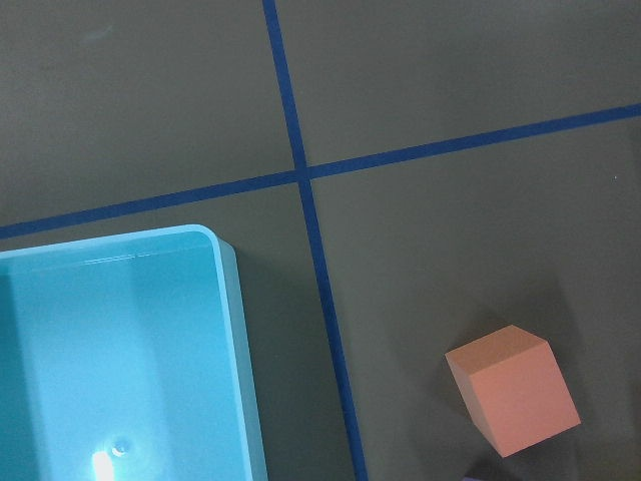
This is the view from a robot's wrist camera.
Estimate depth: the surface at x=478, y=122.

37.7 cm.

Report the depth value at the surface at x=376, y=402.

37.2 cm.

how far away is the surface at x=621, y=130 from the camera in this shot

38.2 cm.

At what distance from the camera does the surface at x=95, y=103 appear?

37.1 cm.

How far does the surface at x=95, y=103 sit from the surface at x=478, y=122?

30.8 cm.

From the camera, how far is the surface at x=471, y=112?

37.7 cm.

